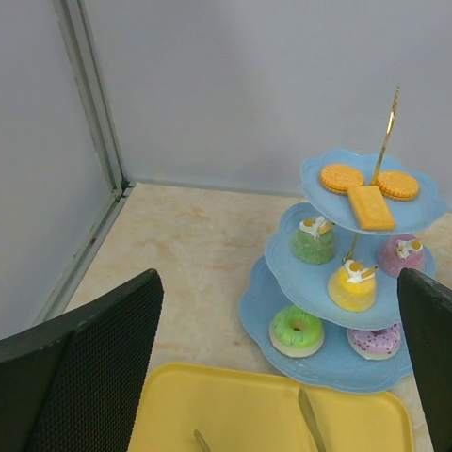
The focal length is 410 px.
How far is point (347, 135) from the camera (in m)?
0.70
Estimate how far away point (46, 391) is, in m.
0.07
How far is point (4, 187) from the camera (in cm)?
50.1
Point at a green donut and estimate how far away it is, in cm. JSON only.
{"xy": [297, 327], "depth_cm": 51.3}
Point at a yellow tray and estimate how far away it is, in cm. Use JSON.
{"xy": [235, 404], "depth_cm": 46.3}
